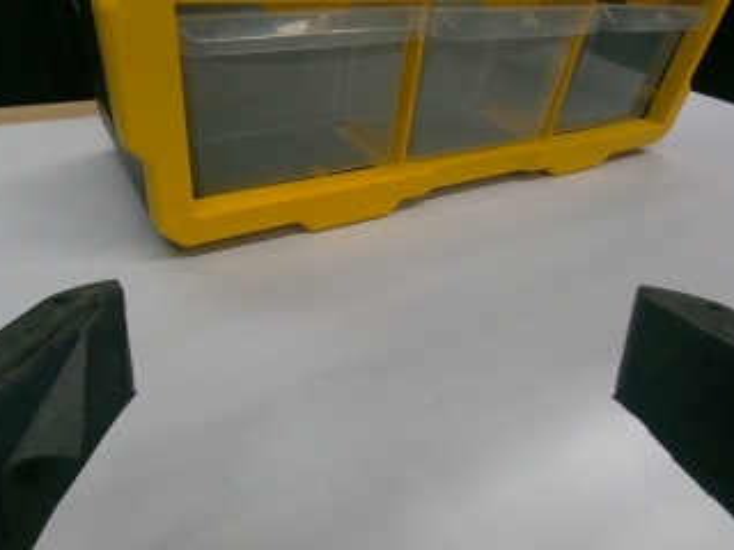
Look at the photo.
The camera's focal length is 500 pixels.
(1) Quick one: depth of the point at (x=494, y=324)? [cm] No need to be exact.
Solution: It's about 22 centimeters away.
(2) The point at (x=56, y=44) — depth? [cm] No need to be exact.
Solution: 141 centimeters.
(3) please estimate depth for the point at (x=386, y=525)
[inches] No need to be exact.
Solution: Close to 6 inches.
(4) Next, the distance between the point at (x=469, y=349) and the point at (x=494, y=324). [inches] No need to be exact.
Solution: approx 1 inch
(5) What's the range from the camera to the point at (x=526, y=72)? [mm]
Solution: 302 millimeters.
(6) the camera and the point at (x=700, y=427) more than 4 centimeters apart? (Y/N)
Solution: Y
